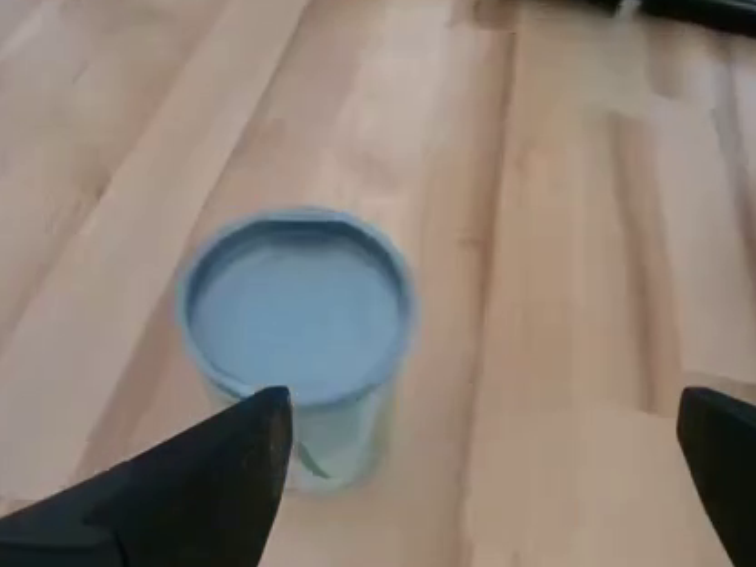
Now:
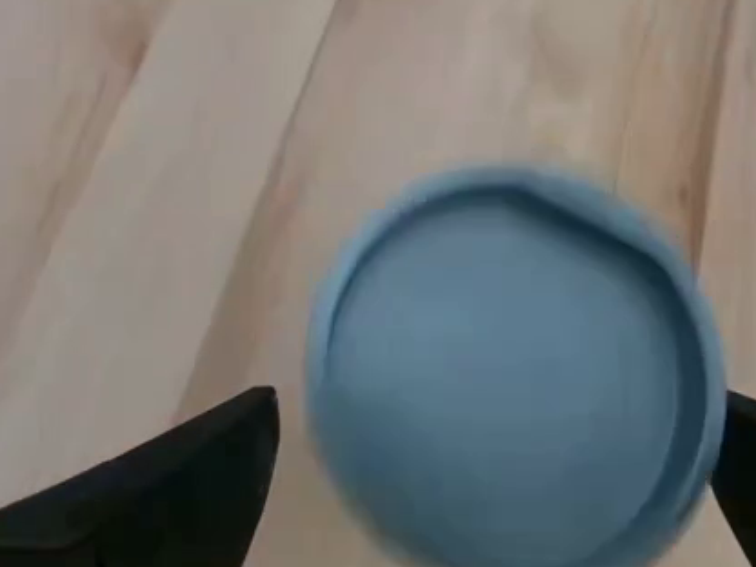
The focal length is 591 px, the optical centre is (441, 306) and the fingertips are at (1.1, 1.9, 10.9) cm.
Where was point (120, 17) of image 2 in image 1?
[88, 168]
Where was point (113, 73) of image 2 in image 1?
[83, 199]
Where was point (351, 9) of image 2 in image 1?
[244, 153]
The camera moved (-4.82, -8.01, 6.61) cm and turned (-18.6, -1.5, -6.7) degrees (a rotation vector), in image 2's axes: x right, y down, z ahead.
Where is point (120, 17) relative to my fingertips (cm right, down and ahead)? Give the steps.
Same point in image 1: (88, 168)
Lens distortion: small
Without the rotation = (88, 168) rotated by (18.6, 1.5, 6.7) degrees = (89, -103)
Parallax in y = -103 - 17 = -120 px
Pixels from centre = -103 - 306 = -409 px
Depth = (focal length · move down - pixels from centre · move ahead) / parallax = (591 · (-8.01) - (-409) · 6.61) / (-120) = (-4733.91 - (-2703.49)) / (-120) = -2030.42 / (-120) = 16.9 cm
Right of the camera ≈ -9.3 cm
Down from the camera ≈ -8.4 cm
Offset = (right, down, depth) - fingertips = (-9.3, -8.4, 16.9) - (1.1, 1.9, 10.9) = (-10.4, -10.3, 6.0) cm
If I closed now, would that point be between the fingertips? no
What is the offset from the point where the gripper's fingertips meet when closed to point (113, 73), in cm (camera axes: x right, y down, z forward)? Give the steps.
Same point in image 1: (83, 199)
Lens distortion: small
Without the rotation = (83, 199) rotated by (18.6, 1.5, 6.7) degrees = (86, -64)
Parallax in y = -64 - 73 = -137 px
Pixels from centre = -64 - 306 = -370 px
Depth = (focal length · move down - pixels from centre · move ahead) / parallax = (591 · (-8.01) - (-370) · 6.61) / (-137) = (-4733.91 - (-2445.7)) / (-137) = -2288.21 / (-137) = 16.7 cm
Right of the camera = (x - centre x) · depth / focal length = (113 - 441) · 16.7 / 591 = -9.3 cm
Down from the camera = (y - centre y) · depth / focal length = (73 - 306) · 16.7 / 591 = -6.6 cm
Offset = (right, down, depth) - fingertips = (-9.3, -6.6, 16.7) - (1.1, 1.9, 10.9) = (-10.4, -8.5, 5.8) cm
If I closed now, would that point be between the fingertips? no
